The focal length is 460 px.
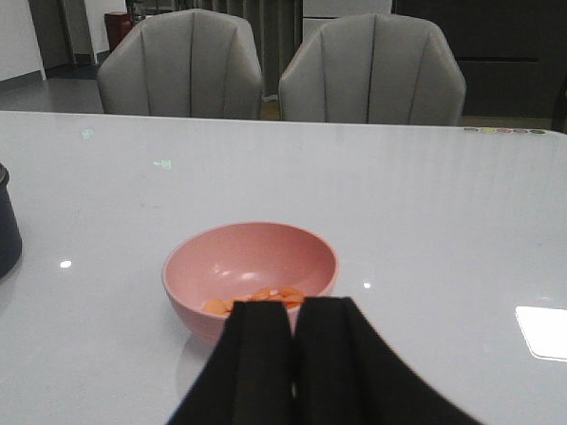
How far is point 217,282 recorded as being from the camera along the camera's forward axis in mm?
417

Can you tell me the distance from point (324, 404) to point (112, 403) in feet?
0.922

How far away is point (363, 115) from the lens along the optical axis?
1.297 metres

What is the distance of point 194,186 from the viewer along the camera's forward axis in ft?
2.092

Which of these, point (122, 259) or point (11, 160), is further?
point (11, 160)

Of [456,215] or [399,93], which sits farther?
[399,93]

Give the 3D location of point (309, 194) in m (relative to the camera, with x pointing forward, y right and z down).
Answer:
(0.612, 0.034, -0.025)

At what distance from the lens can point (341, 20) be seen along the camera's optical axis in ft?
4.161

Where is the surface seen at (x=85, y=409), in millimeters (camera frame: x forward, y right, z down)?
(315, -132, 131)

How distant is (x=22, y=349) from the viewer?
36.5 cm

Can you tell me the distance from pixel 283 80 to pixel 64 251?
850 mm

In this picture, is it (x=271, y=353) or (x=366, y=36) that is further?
(x=366, y=36)

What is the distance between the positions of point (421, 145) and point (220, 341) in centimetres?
72.7

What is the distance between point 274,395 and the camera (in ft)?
0.271

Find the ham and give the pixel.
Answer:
[257, 298]

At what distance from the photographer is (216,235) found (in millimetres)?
425

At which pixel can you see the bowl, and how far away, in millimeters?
(249, 276), 428 millimeters

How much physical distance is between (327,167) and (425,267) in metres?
0.277

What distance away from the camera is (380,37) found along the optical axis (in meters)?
1.254
